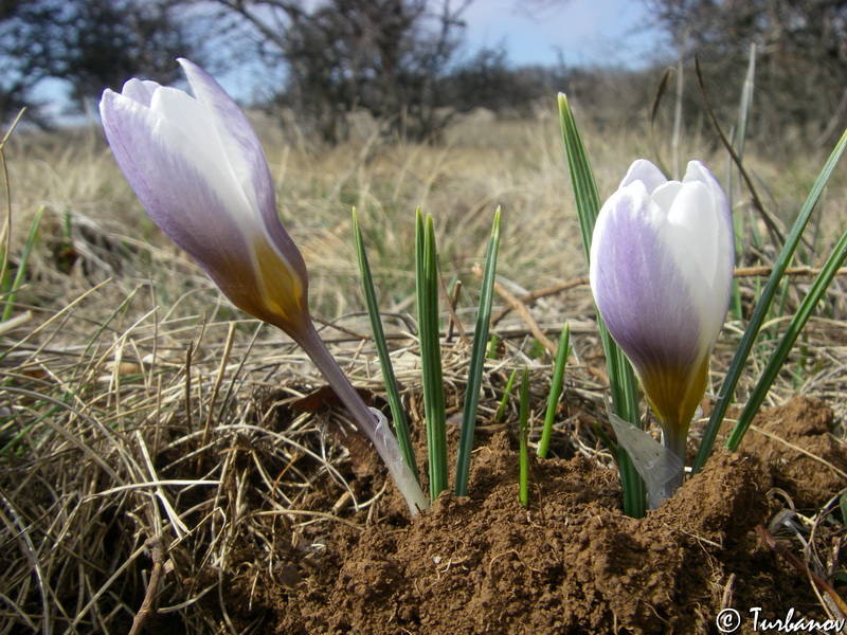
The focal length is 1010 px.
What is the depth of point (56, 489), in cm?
20.7
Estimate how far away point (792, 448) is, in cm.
19.1
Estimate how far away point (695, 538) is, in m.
0.16
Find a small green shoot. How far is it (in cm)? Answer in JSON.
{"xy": [610, 347], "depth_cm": 17.2}
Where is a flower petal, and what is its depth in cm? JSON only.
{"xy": [647, 300], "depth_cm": 14.7}
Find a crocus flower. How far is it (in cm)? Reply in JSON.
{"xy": [227, 218], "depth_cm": 14.7}
